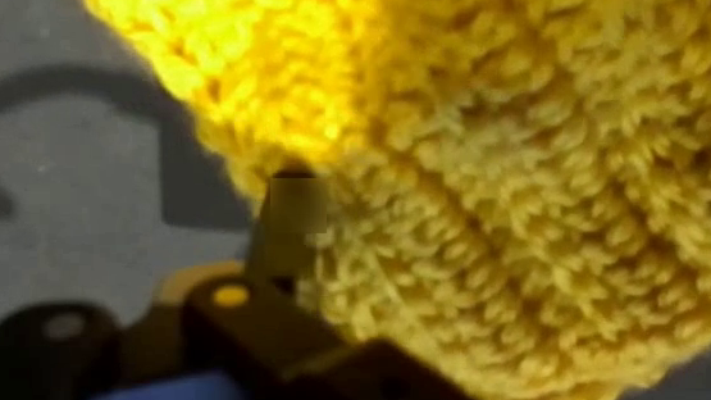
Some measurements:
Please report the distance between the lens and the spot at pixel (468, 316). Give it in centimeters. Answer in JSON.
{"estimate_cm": 15.1}
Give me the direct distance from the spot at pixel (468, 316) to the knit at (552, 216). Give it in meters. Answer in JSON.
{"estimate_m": 0.021}
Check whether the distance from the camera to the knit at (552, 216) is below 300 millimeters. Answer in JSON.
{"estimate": true}
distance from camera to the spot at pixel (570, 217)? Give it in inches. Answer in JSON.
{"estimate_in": 5.7}
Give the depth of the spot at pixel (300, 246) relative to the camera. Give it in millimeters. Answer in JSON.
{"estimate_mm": 132}
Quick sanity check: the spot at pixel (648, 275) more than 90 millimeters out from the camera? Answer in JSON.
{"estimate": true}
